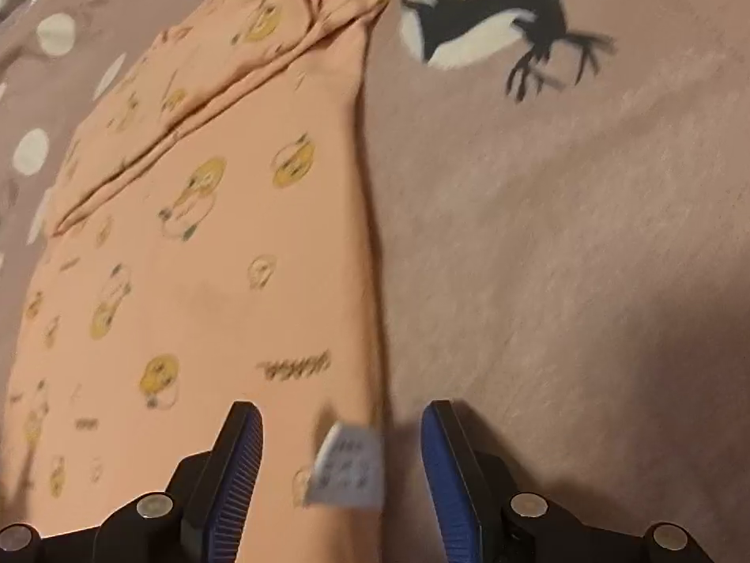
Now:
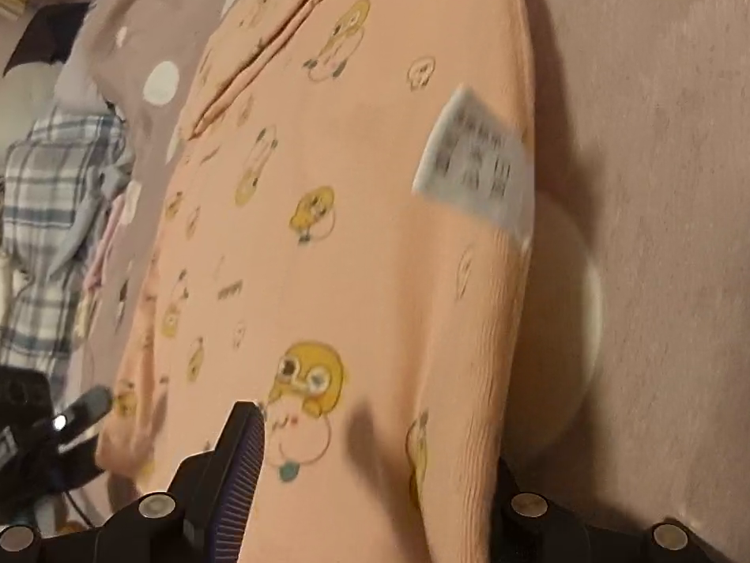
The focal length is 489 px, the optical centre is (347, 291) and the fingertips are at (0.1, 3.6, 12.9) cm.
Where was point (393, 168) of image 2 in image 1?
[230, 363]
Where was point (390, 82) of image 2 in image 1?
[232, 270]
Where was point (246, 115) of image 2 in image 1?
[104, 236]
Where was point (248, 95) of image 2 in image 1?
[108, 212]
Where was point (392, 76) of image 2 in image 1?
[235, 264]
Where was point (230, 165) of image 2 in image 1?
[87, 287]
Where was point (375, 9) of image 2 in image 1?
[227, 175]
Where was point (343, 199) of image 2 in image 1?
[190, 381]
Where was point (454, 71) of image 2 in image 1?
[291, 283]
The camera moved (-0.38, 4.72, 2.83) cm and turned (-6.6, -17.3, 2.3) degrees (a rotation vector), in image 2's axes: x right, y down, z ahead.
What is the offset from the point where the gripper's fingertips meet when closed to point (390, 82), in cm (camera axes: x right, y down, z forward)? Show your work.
In image 1: (232, 270)
Lens distortion: too large to triangulate
Depth ≈ 16.7 cm
Right of the camera ≈ 1.6 cm
Down from the camera ≈ -7.6 cm
From the fingertips = (right, down, depth) - fingertips = (1.6, -7.6, 16.7) - (0.1, 3.6, 12.9) = (1.5, -11.2, 3.8) cm
Between the fingers? no
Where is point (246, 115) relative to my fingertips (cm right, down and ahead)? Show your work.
In image 1: (104, 236)
Lens distortion: too large to triangulate
Depth ≈ 29.5 cm
Right of the camera ≈ -6.5 cm
Down from the camera ≈ -11.3 cm
From the fingertips = (right, down, depth) - fingertips = (-6.5, -11.3, 29.5) - (0.1, 3.6, 12.9) = (-6.6, -14.9, 16.6) cm
Between the fingers? no
